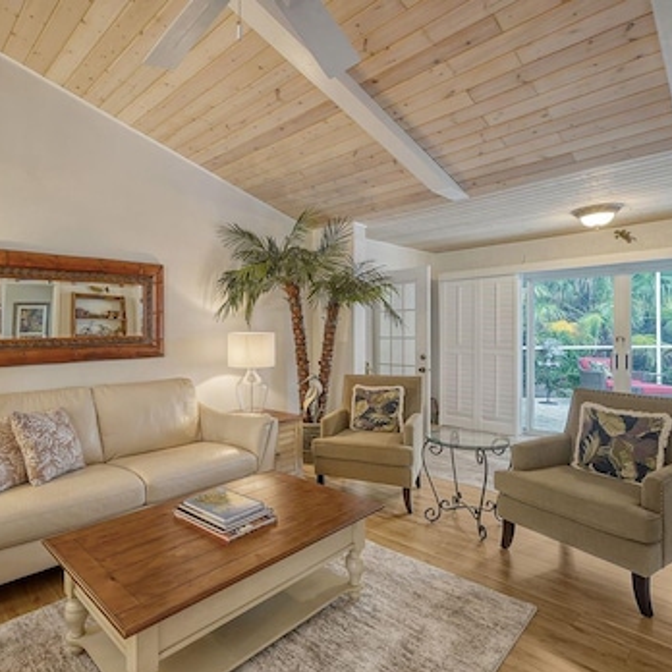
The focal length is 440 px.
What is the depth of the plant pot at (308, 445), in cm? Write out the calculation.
Endpoints: (311, 423), (311, 463)
True size ≈ 37.9 cm
Size in the image = 463 - 423 = 40 px
Depth = focal length * true size / size in the image = 440 * 37.9 / 40 = 416.9 cm
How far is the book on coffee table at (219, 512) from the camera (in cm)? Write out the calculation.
Endpoints: (177, 508), (271, 515)
True size ≈ 41.5 cm
Size in the image = sqrt((271 - 177)^2 + (515 - 508)^2) = 94 px
Depth = focal length * true size / size in the image = 440 * 41.5 / 94 = 194.3 cm
